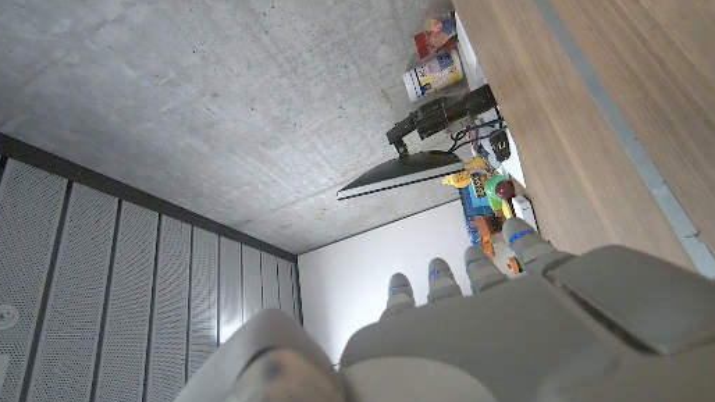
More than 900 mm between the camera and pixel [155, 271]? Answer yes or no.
Yes.
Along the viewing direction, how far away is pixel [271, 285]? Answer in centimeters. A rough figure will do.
227
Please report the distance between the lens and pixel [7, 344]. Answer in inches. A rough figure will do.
38
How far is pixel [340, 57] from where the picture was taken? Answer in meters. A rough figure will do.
1.15
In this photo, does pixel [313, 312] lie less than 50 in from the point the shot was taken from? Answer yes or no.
No.
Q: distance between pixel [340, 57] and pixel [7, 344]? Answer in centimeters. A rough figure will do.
139
